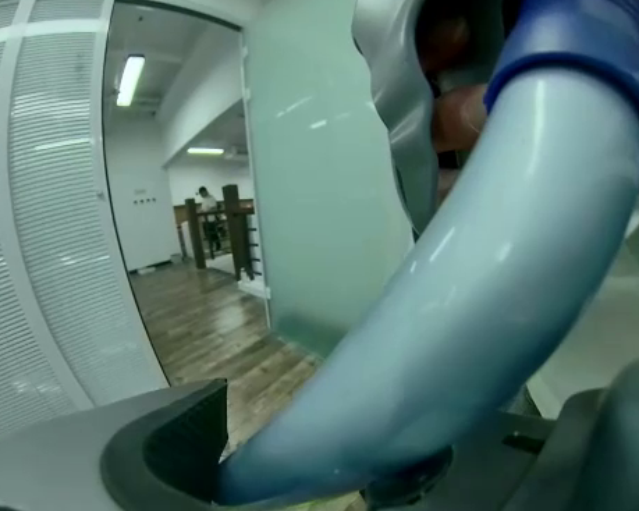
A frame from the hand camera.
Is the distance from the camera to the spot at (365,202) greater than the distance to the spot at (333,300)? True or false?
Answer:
false
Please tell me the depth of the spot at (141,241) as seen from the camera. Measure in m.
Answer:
around 3.47 meters
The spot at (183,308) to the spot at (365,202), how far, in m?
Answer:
around 2.28 meters
